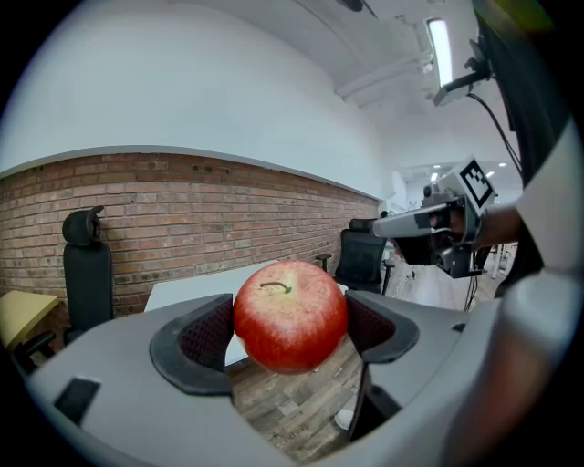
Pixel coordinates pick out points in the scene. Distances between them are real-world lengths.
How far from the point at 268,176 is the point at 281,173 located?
4.86 inches

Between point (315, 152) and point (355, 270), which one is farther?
point (355, 270)

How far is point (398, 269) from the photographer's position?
2.21 m

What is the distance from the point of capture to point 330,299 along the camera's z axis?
0.07 m

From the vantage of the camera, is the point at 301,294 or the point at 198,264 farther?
the point at 198,264

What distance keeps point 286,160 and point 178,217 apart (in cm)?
74.8

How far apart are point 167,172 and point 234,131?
421mm

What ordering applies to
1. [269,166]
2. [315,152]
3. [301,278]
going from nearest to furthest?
1. [301,278]
2. [269,166]
3. [315,152]

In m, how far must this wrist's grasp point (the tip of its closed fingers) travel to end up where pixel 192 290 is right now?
0.68

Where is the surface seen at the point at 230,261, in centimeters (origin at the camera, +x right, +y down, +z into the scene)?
(-37.6, 18.3, 80.9)

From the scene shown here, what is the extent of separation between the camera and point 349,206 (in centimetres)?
178.2

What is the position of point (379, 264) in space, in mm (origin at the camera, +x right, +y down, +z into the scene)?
(880, 328, 1214)

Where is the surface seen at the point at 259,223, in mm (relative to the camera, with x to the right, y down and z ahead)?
(-214, -63, 929)

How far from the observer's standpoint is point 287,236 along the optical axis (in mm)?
1099

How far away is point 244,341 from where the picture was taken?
0.06 meters

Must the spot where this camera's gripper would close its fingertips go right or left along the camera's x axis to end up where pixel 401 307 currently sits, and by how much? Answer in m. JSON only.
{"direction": "right", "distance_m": 0.043}

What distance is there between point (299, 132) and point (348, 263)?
1.33m

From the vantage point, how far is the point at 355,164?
5.120ft

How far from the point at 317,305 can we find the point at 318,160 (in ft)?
4.09

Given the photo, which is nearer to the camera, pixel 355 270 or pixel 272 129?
pixel 272 129

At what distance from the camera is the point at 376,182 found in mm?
2140

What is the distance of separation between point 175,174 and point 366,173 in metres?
2.21

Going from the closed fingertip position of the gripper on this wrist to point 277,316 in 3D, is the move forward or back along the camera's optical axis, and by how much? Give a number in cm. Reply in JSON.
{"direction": "back", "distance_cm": 4.9}

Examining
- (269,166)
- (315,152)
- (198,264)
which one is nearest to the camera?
(198,264)

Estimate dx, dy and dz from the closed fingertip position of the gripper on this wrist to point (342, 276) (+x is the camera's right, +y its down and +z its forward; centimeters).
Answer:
(54.8, 42.7, 127.4)

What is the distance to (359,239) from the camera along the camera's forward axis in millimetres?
1418

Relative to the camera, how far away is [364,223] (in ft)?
4.81
